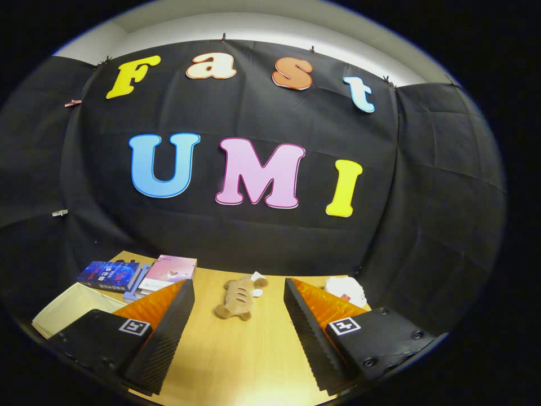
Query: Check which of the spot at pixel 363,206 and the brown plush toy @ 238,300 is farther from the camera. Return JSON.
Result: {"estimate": "spot at pixel 363,206"}
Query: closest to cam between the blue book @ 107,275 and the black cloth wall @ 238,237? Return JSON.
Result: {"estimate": "blue book"}
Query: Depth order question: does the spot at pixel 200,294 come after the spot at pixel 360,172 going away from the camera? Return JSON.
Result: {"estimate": false}
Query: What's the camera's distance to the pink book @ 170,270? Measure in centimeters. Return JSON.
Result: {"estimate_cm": 54}
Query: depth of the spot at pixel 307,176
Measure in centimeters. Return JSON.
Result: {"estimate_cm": 80}
